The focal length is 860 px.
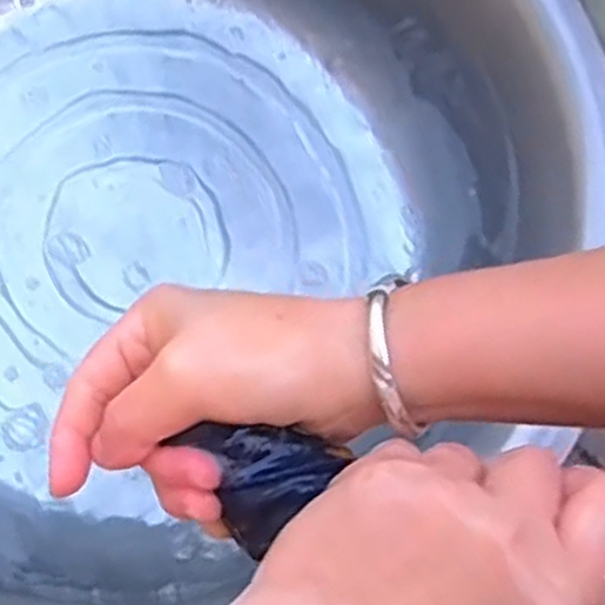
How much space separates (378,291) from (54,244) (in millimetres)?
355

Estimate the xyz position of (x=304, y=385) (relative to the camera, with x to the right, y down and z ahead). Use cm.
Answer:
(-0.1, 2.6, 26.6)

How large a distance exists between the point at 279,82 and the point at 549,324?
0.410 meters

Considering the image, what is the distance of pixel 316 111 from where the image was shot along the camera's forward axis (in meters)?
0.640

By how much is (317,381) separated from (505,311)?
59mm

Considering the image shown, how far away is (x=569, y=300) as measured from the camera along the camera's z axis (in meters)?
0.269

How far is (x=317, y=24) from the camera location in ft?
2.124

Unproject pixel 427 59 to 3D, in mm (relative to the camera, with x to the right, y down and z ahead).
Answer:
(81, -167, 624)

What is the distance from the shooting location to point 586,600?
227mm

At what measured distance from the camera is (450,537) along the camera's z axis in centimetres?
22.3

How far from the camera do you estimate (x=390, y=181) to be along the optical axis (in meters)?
0.635

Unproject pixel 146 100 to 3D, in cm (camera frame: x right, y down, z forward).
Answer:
(-11.5, -14.6, 61.6)

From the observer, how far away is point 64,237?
1.872 ft

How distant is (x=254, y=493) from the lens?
273mm

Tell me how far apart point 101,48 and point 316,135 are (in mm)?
168

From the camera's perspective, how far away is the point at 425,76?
62.7 cm

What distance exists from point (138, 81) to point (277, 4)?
0.391 ft
